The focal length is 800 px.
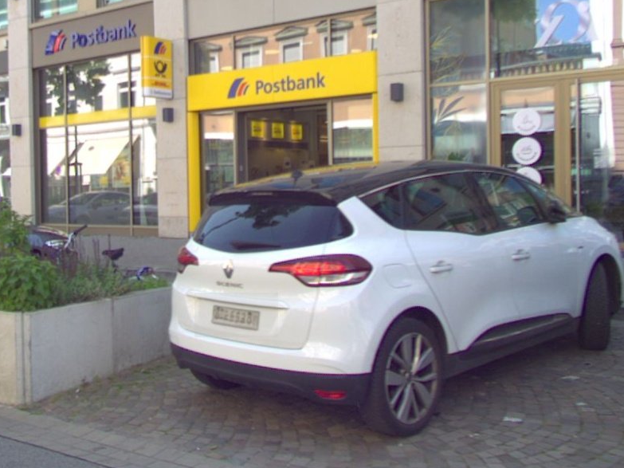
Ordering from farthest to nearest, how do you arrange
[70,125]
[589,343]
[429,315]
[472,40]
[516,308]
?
[70,125] → [472,40] → [589,343] → [516,308] → [429,315]

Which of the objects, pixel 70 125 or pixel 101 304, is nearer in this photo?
pixel 101 304

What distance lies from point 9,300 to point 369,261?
2794 mm

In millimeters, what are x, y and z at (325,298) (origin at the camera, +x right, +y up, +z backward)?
(66, -365, -4793)

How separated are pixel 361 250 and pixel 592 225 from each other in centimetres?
288

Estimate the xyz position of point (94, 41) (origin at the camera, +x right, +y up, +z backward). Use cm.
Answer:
(-479, 417, -1706)

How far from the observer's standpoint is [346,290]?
4782 millimetres

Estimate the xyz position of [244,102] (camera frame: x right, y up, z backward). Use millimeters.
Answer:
(-1285, 2435, -15111)

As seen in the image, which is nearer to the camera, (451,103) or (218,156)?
(451,103)

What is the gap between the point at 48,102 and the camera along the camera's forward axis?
18735 mm

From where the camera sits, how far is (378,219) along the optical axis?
5112 mm

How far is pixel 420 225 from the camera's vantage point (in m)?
5.33

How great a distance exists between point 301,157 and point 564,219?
1789cm

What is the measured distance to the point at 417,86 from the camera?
529 inches

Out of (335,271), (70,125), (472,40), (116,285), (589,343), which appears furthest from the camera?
(70,125)

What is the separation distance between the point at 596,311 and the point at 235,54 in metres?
10.1

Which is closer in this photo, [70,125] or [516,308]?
[516,308]

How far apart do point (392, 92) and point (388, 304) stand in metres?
9.21

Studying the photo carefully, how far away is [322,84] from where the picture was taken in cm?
1426

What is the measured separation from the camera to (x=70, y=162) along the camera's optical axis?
18043 millimetres

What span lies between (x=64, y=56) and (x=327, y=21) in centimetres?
675

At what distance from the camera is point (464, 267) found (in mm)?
5502

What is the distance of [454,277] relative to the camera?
17.8 ft
